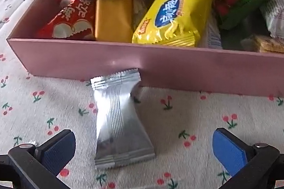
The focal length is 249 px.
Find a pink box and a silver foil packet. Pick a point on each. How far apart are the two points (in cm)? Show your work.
Pink box: pixel (210, 73), depth ≈ 16.1 cm
Silver foil packet: pixel (120, 117), depth ≈ 15.3 cm
Difference in the image plane ≈ 6.5 cm
Depth difference = 16.1 - 15.3 = 0.8 cm
Straight-line distance = sqrt(difference in the image plane^2 + depth difference^2) = sqrt(6.5^2 + 0.8^2) = 6.5 cm
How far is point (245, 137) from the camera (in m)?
0.154
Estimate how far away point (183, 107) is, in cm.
17.4
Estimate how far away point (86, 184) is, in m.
0.141
